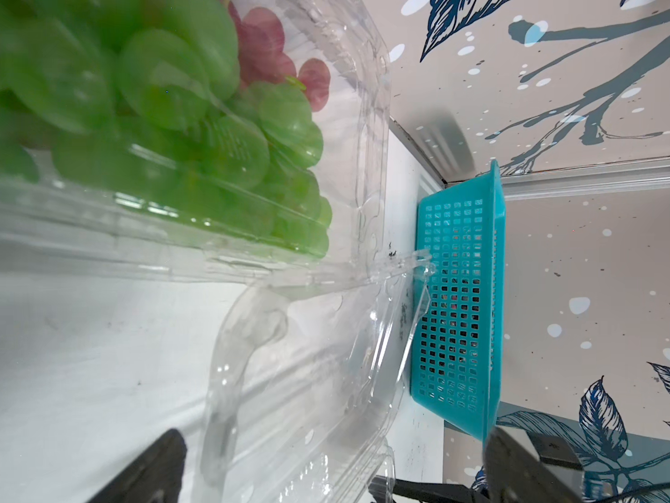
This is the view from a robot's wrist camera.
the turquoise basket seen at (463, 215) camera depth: 41cm.
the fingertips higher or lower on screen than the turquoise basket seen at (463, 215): Lower.
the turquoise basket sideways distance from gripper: 17cm right.
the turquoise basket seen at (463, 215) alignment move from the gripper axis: 17cm right, 4cm down.
